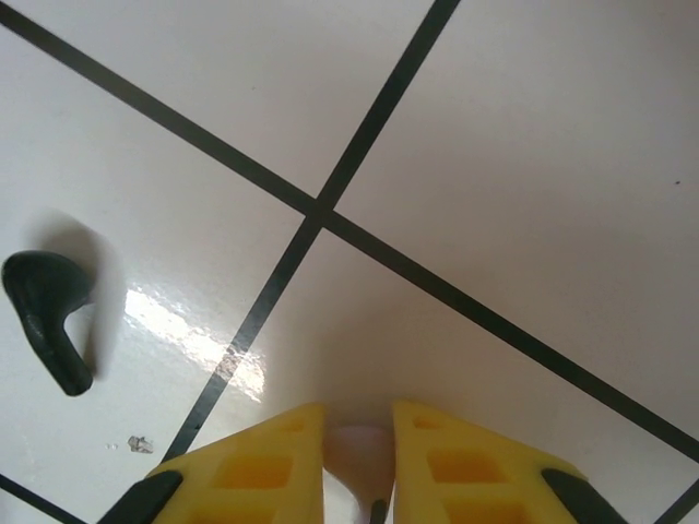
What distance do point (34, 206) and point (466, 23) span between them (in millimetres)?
94

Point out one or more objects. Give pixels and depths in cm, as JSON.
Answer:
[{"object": "black earbud", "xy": [46, 317], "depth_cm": 8.5}, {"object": "small pale earbud", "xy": [358, 459], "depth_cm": 9.3}]

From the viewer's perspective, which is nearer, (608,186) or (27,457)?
(608,186)

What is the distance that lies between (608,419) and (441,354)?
3.8 cm

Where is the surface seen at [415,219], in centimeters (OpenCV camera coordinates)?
(1.3, -0.9, 8.5)

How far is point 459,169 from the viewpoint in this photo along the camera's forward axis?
0.269ft

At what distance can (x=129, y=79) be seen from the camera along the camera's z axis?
0.083m

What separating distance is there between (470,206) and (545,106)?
2.2cm

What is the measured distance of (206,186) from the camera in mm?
87

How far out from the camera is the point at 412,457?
0.067m

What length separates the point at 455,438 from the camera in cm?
7.3

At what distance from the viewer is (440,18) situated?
3.01 inches

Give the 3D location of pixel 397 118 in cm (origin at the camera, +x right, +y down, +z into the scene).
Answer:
(0.9, -2.8, 8.1)

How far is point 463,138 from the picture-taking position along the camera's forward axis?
81 mm

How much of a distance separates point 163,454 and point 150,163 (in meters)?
0.067

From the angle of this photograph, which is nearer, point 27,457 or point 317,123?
point 317,123

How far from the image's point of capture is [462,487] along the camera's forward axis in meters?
0.059
